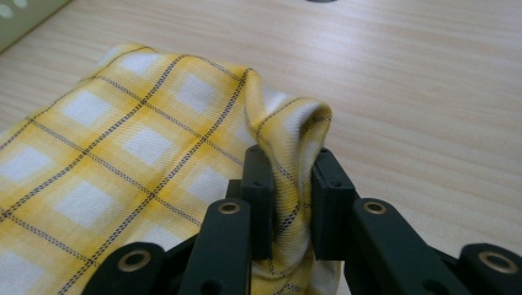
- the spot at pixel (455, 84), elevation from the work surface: 0.0 inches.
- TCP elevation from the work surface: 1.6 inches.
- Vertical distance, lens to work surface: 5.5 inches.
